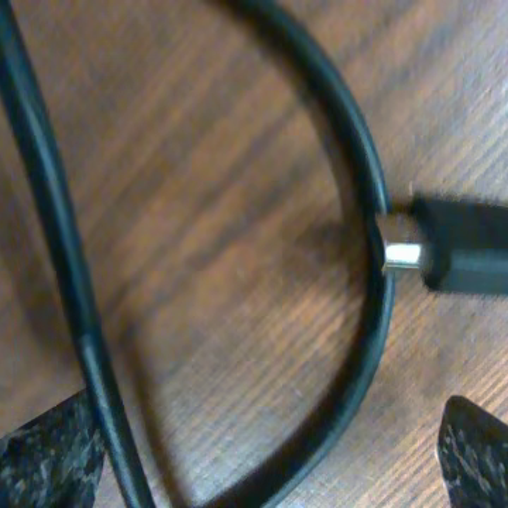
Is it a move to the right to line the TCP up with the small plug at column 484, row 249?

Yes

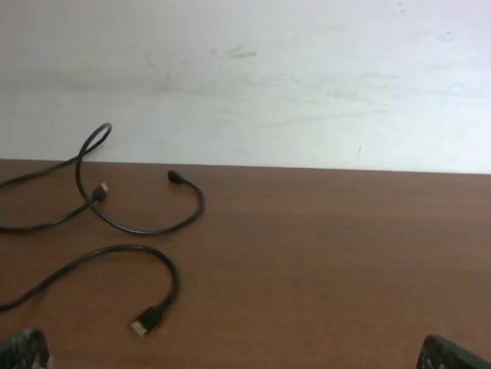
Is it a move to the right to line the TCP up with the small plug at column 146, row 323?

No

